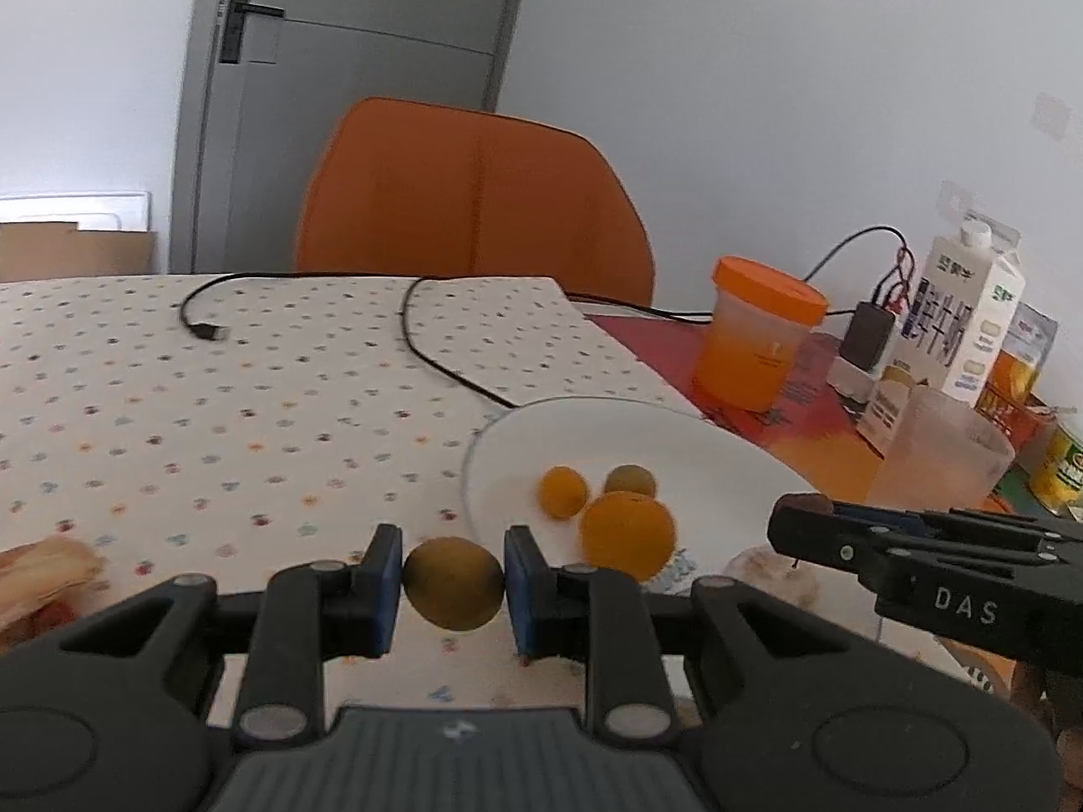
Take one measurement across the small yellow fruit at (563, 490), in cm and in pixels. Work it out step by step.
Physical span ≈ 2.4 cm
Edge pixels: (543, 511), (580, 474)
Span in the image = √((580 - 543)² + (511 - 474)²) = 52 px
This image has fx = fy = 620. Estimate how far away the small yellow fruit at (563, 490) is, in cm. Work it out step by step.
Distance = focal length × physical span / span in the image = 620 × 2.4 / 52 = 28.6 cm
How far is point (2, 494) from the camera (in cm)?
22.3
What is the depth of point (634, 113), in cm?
118.0
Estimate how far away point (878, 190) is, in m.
0.721
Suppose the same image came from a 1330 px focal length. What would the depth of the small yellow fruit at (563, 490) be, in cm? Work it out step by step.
Distance = focal length × physical span / span in the image = 1330 × 2.4 / 52 = 61.4 cm
